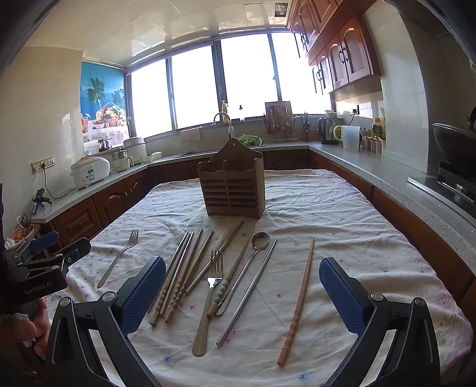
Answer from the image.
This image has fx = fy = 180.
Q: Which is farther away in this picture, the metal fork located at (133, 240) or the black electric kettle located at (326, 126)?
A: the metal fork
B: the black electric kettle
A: B
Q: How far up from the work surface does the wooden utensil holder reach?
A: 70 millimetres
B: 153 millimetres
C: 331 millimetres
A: B
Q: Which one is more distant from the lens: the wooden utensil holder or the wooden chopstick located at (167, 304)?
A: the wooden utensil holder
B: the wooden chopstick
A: A
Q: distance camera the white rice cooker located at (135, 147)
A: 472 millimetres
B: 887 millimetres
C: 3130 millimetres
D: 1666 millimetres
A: D
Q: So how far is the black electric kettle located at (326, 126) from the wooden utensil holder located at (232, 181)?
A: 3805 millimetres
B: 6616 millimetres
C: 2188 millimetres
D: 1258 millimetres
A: D
